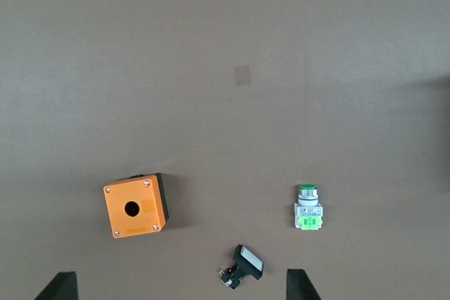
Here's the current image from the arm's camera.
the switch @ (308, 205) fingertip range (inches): 15.3
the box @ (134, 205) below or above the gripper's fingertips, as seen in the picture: above
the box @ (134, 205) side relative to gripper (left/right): left
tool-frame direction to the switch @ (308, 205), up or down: down
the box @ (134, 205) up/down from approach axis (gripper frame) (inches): down: 2.2
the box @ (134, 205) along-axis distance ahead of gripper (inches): 13.6
